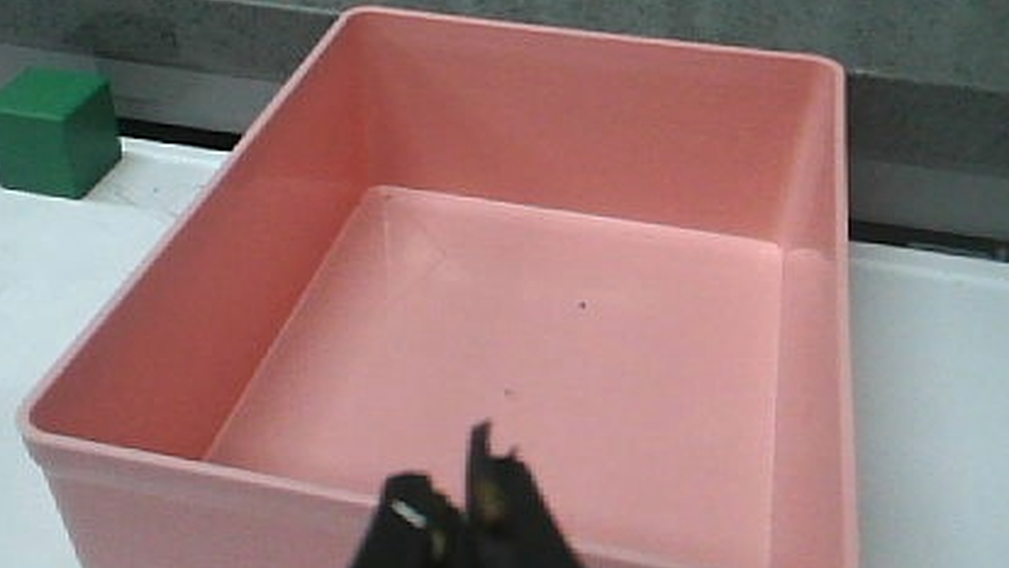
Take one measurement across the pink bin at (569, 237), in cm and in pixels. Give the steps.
Physical span ≈ 23.7 cm
Opposite edges: (116, 297), (850, 414)
Span in pixels = √((850 − 116)² + (414 − 297)²) = 743 px
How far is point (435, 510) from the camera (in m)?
0.10
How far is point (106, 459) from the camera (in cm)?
34.4
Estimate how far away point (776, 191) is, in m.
0.59
